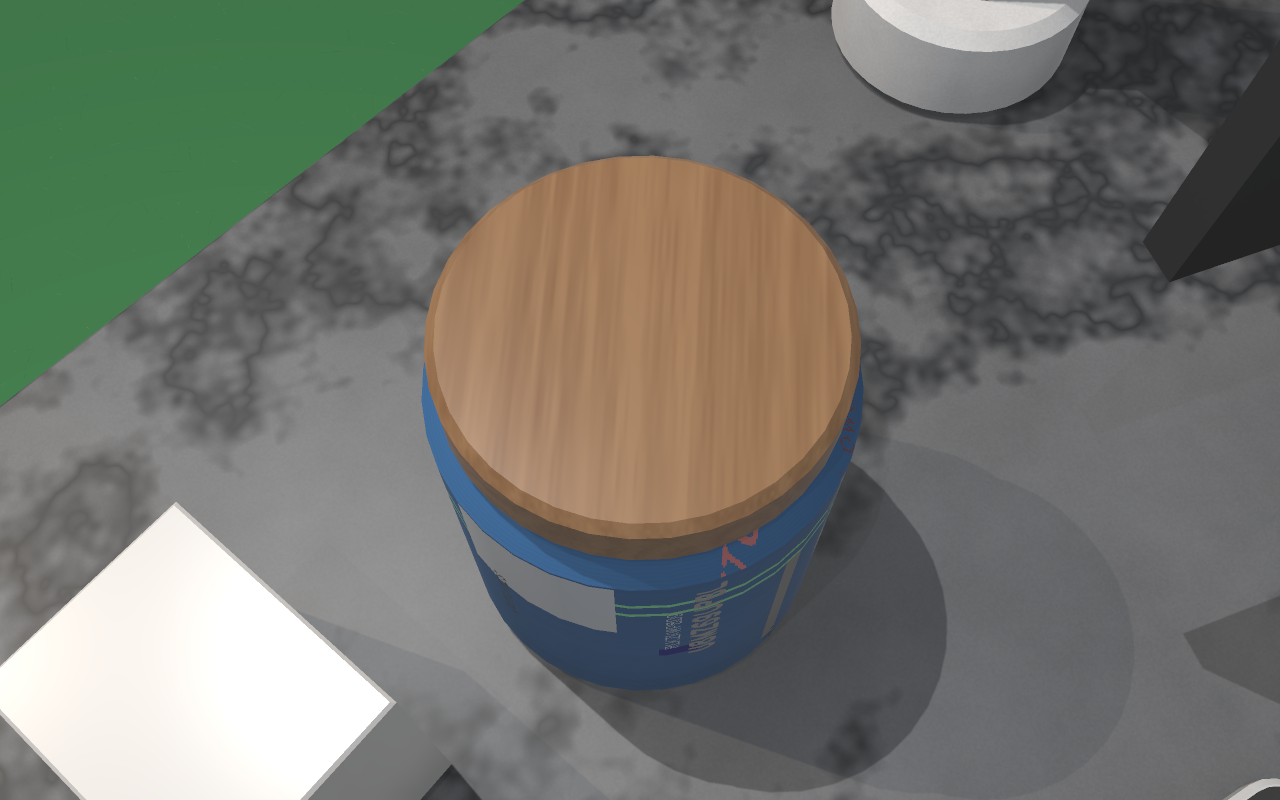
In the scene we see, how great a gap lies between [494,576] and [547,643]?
0.029 metres

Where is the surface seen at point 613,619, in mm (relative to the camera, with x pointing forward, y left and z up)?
(231, 5, -43)

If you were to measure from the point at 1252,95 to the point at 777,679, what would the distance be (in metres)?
0.181

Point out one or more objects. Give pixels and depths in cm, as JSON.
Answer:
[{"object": "jar", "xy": [642, 412], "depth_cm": 20.5}]

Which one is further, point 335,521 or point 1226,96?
point 1226,96

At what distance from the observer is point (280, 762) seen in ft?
0.703

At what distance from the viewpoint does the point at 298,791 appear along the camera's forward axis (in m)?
0.212

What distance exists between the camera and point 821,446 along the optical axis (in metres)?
0.203

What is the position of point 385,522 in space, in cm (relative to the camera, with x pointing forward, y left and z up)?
(31.1, 6.6, -3.2)

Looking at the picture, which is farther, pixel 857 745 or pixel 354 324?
pixel 354 324

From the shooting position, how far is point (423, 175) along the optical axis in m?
0.359

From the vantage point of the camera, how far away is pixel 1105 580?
0.995 feet

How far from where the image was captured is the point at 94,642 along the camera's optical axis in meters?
0.224

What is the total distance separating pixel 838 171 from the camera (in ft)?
1.179

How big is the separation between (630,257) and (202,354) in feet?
0.545

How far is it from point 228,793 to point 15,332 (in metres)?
0.993

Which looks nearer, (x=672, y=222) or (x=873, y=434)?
(x=672, y=222)

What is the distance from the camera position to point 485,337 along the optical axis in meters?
0.212
